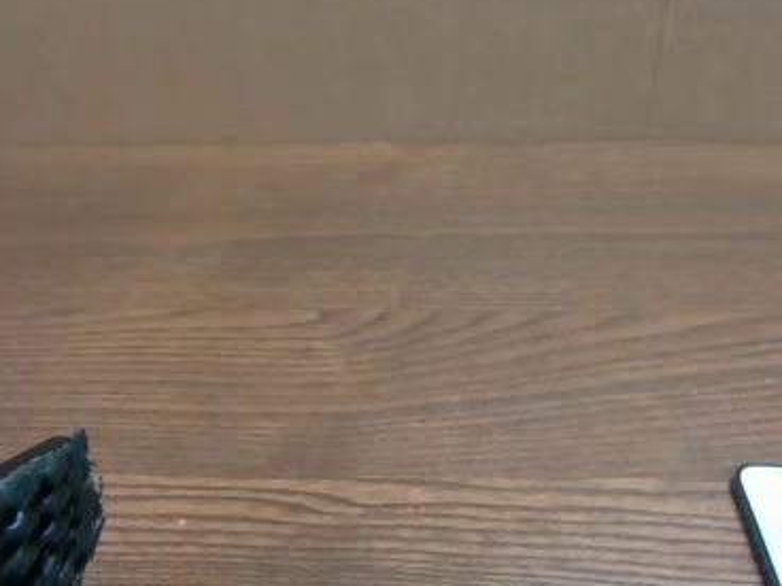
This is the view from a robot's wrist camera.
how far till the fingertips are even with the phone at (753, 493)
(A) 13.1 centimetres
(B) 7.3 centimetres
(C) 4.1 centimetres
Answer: A
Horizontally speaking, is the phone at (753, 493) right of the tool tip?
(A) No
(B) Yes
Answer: B
